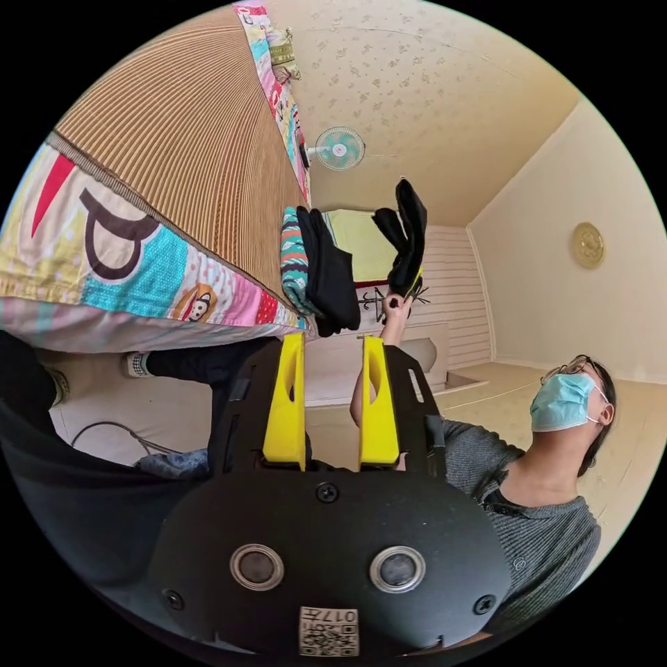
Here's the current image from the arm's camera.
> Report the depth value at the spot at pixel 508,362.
203.0 cm
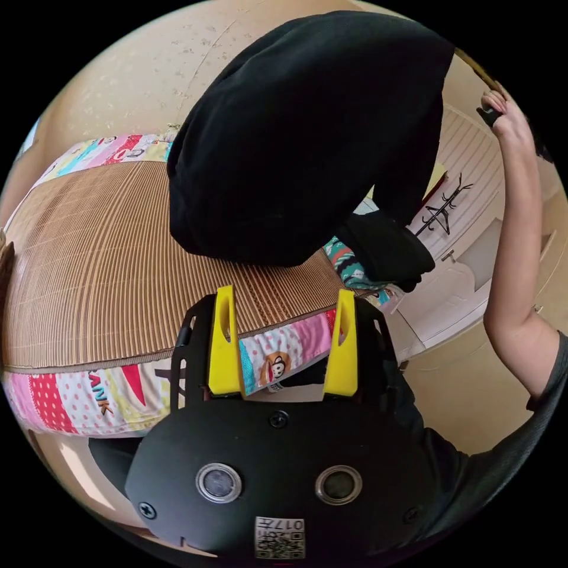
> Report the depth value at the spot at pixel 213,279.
28.5 cm
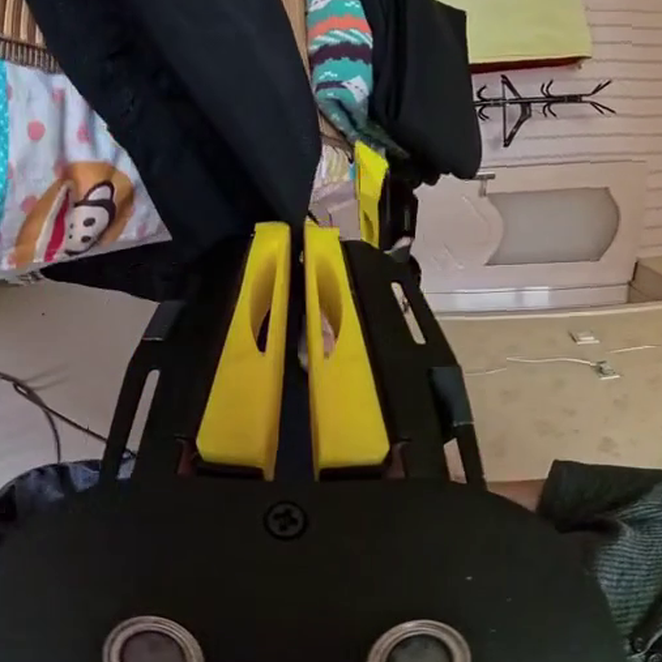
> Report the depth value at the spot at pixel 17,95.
8.0 cm
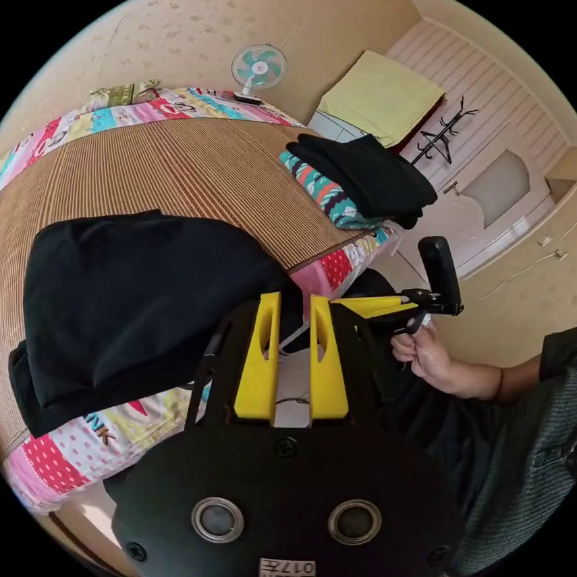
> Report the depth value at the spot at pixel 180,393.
17.1 cm
